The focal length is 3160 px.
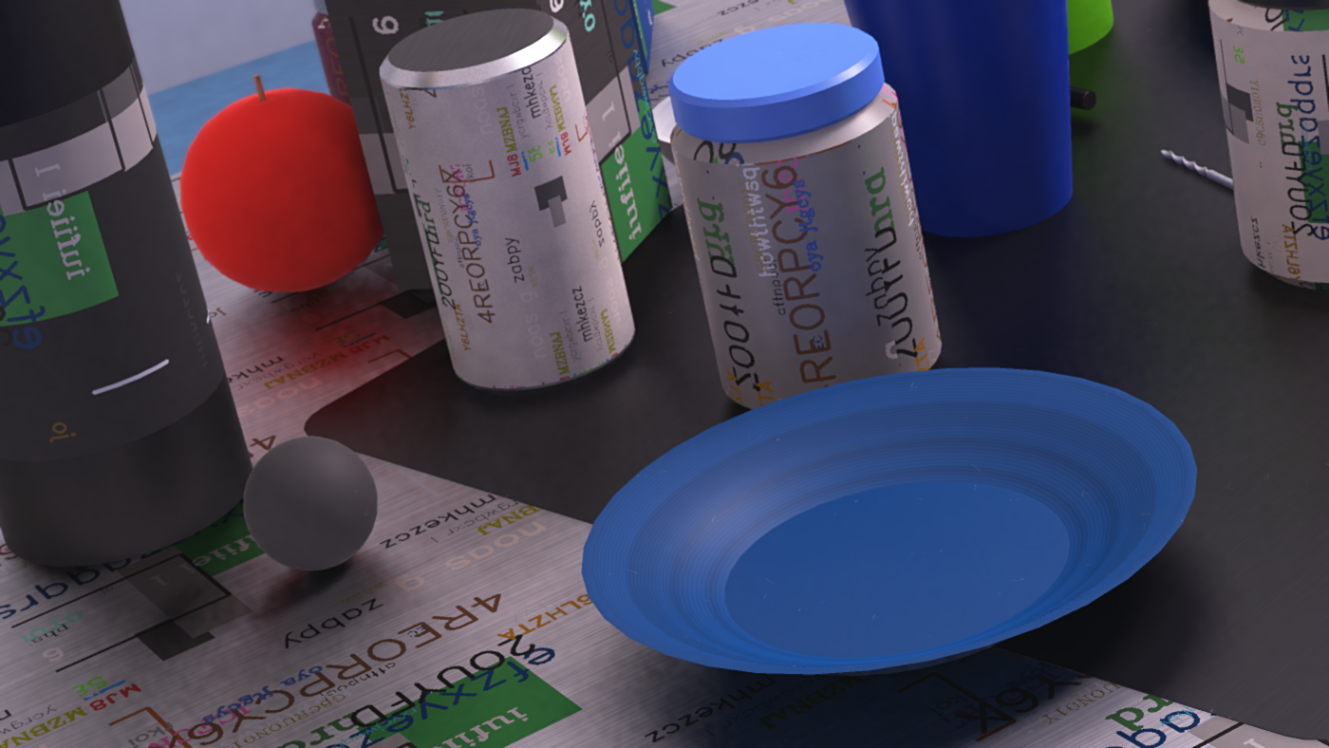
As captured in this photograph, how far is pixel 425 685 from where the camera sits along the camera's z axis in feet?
3.062

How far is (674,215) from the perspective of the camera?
1230mm

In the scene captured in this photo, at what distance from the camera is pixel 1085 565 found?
0.904 metres

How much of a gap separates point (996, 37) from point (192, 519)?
0.325 m

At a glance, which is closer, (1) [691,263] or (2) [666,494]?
(2) [666,494]

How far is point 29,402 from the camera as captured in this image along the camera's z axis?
1.028m

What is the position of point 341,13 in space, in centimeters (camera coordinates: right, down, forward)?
(-11.9, -13.3, 116.7)

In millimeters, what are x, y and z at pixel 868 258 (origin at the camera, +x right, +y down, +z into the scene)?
(65, -37, 1014)

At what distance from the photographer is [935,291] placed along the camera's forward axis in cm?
111.5

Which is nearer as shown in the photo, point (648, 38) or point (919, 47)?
point (919, 47)

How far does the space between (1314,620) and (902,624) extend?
0.380 ft

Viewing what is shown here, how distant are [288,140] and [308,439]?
8.68 inches

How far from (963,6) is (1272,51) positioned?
0.128m

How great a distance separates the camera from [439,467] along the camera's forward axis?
1066 mm

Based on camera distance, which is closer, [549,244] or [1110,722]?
[1110,722]

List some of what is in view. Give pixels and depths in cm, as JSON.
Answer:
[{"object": "jar", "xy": [801, 212], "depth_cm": 100.2}]

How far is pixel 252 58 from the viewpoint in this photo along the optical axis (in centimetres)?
466.6

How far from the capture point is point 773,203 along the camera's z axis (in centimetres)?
100.2
